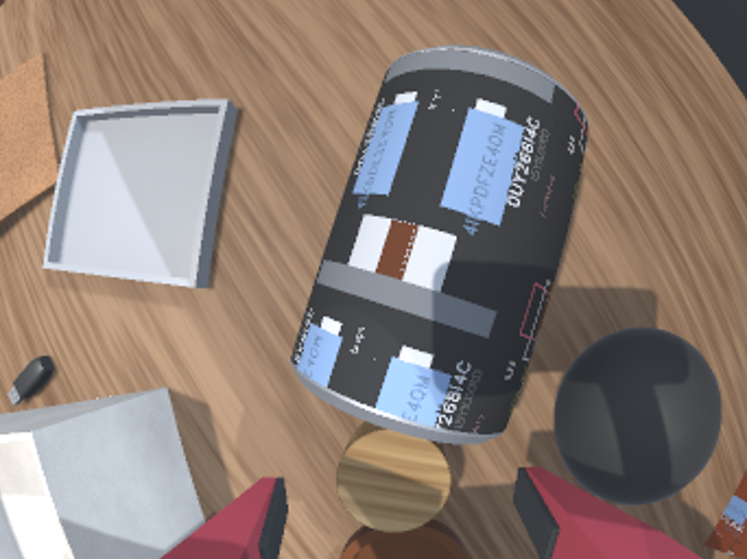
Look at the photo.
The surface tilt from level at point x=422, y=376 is 4°.
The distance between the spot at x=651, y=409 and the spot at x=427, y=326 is 7.6 cm.
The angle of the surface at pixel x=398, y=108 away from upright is 46°.
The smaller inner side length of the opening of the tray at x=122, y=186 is 7.9 cm.
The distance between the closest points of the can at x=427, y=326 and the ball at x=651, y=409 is 2.0 cm.
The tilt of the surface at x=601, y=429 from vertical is 38°.
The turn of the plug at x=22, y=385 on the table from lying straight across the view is 35°.
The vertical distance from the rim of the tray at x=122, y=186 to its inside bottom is 0.9 cm.
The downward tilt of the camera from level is 85°.
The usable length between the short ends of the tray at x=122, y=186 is 8.9 cm.
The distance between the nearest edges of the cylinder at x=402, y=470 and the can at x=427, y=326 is 1.1 cm.
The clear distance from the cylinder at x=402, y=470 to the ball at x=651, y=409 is 4.1 cm.
